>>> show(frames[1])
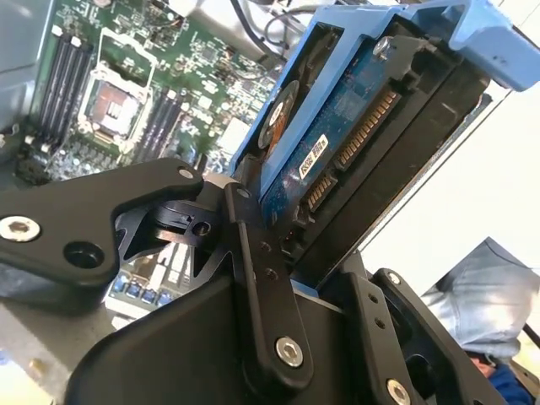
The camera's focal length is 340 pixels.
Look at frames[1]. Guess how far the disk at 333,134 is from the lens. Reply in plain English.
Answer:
About 106 millimeters from the camera.
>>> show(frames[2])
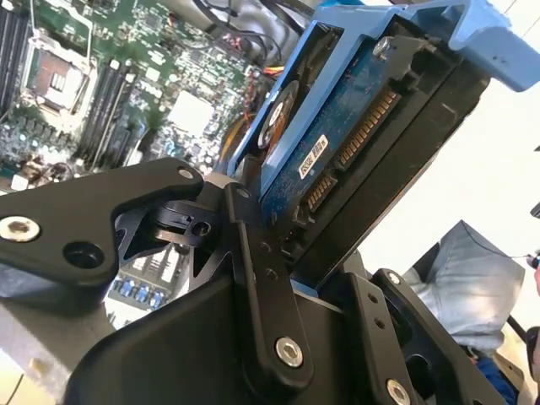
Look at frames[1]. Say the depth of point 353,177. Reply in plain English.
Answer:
The depth is 99 millimeters.
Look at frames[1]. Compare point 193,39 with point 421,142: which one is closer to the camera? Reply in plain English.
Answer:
The nearer one is point 421,142.
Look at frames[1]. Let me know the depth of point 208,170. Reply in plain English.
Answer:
Close to 475 millimeters.
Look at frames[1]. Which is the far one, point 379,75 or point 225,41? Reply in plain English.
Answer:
Probably point 225,41.
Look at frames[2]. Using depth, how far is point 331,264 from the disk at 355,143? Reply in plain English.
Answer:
Around 39 millimeters, point to point.
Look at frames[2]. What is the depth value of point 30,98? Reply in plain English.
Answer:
422 millimeters or so.
